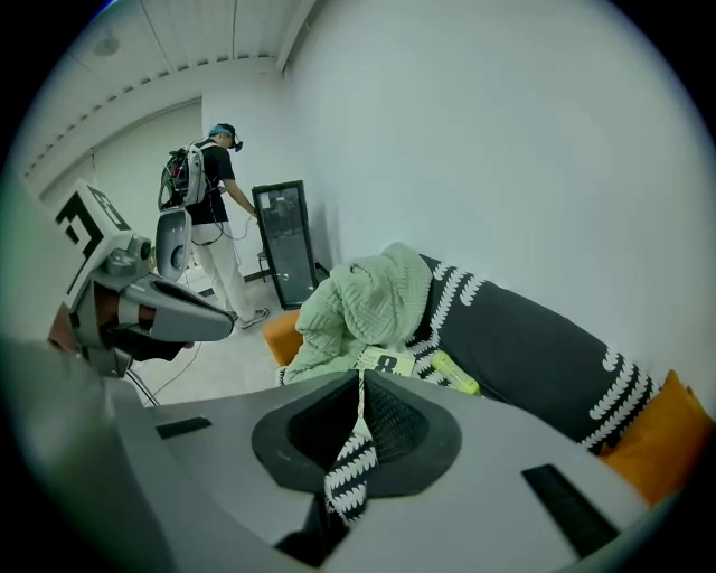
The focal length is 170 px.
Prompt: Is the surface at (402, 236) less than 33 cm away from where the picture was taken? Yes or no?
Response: No.

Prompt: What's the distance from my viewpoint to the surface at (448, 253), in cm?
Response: That's 58.6 cm.

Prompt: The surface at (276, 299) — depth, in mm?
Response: About 1693 mm from the camera.

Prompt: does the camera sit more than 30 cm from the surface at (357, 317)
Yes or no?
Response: Yes.

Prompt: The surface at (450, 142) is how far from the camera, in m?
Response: 0.421 m or so.

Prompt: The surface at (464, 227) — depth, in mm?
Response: Maybe 499 mm.

